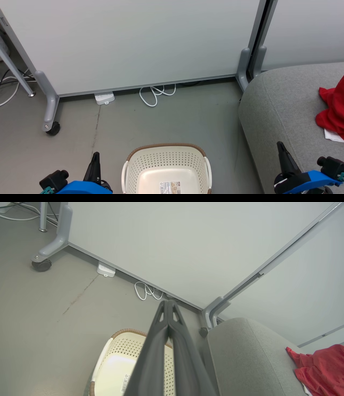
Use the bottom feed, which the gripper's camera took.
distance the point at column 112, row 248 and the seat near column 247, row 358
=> 31 inches
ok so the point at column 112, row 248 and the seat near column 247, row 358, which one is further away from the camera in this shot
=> the point at column 112, row 248
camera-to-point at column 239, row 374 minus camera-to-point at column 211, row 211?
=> -4 inches
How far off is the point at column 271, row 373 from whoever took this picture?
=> 16 inches
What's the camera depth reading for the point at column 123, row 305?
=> 27 inches
